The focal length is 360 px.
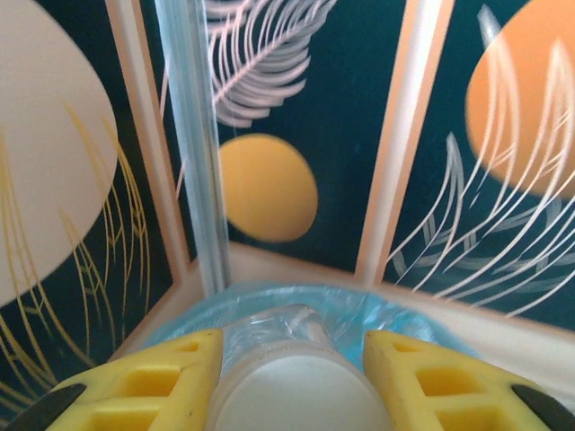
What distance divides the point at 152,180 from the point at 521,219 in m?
0.441

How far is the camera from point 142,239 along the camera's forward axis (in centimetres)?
44.6

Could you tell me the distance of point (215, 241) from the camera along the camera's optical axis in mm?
582

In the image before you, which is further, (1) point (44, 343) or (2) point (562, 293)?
(2) point (562, 293)

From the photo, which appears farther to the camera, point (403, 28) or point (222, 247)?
point (222, 247)

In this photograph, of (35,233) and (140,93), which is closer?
(35,233)

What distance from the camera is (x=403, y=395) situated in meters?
0.061

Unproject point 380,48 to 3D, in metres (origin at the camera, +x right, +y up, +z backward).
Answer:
(0.097, 0.172, -0.360)

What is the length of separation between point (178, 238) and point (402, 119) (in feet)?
1.130

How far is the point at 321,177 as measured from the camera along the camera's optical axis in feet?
1.548

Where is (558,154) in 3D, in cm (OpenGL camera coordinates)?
(27.8, 6.4, -35.8)

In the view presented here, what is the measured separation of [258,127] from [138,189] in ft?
0.547

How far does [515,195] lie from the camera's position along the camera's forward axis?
1.299 feet

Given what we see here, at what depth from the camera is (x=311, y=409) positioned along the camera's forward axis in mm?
69

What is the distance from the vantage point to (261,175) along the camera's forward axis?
50.3 cm

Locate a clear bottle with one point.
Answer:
[274, 334]

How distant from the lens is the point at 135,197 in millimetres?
415

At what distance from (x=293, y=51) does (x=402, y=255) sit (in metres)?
0.302
